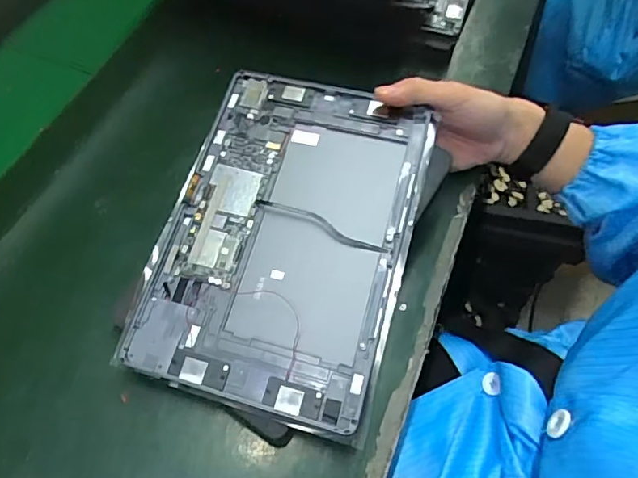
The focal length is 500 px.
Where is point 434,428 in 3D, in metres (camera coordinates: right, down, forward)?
(0.100, 0.165, 0.438)

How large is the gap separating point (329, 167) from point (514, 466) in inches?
10.53

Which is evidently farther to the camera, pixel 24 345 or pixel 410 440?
pixel 410 440

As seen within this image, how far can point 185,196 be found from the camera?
0.381m

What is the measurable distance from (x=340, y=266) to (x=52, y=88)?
380mm

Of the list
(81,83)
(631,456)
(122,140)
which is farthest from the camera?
(81,83)

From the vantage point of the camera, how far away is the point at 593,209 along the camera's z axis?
16.79 inches

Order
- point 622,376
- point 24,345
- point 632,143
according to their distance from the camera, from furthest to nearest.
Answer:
point 632,143
point 24,345
point 622,376

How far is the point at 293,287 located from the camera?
1.174ft

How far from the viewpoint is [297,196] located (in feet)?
1.243

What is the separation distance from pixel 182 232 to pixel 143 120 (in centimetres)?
18.7

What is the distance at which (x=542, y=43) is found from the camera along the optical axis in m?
0.801

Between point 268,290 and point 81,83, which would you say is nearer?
point 268,290

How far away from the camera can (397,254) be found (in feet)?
1.176

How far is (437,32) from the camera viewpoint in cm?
50.8

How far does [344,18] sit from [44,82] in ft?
1.064

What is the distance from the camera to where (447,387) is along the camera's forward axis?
46.7cm

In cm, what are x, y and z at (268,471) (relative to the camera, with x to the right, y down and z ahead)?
(-3.4, 15.5, 32.8)

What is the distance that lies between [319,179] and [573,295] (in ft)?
3.218

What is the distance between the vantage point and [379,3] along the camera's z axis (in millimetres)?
479

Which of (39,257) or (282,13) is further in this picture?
(282,13)

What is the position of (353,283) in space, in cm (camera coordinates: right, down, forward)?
(2.4, 3.2, 35.7)

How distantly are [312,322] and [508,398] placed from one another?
19.1 centimetres
